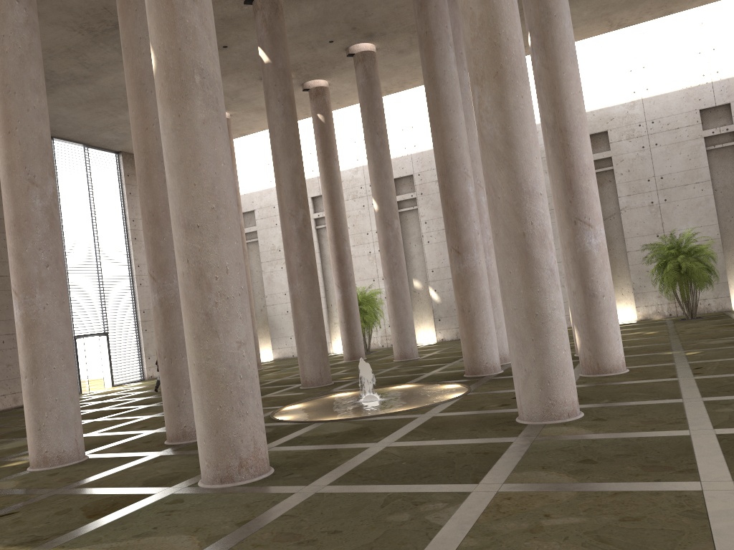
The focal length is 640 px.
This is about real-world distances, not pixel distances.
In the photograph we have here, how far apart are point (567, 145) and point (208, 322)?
25.4ft

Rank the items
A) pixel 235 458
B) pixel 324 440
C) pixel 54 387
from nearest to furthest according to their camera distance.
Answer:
pixel 235 458 < pixel 324 440 < pixel 54 387

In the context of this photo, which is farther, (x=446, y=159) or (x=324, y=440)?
(x=446, y=159)

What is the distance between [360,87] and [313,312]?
874 cm

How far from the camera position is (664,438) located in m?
6.67

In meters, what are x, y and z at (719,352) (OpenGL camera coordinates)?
(6.95, -1.53, -12.54)

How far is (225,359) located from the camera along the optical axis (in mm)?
7256

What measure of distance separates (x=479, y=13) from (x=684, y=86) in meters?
18.2

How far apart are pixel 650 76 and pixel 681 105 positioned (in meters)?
1.57

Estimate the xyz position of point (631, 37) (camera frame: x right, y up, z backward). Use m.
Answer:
(10.04, 9.03, -24.17)

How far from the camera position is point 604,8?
20756 millimetres

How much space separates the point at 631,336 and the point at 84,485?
49.3ft

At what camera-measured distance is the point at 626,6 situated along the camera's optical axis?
20.9 meters

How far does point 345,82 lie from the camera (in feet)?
79.7

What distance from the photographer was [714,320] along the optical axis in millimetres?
19857

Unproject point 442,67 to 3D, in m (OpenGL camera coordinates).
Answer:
(1.70, 4.66, -14.29)

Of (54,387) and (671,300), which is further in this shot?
(671,300)

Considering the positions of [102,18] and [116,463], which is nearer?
[116,463]

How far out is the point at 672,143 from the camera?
23422 mm

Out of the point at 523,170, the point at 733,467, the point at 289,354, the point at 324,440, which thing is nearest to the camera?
the point at 733,467

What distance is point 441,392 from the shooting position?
12.3 meters

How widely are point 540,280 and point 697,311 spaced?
17.8m

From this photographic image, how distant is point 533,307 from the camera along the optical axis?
8257 millimetres
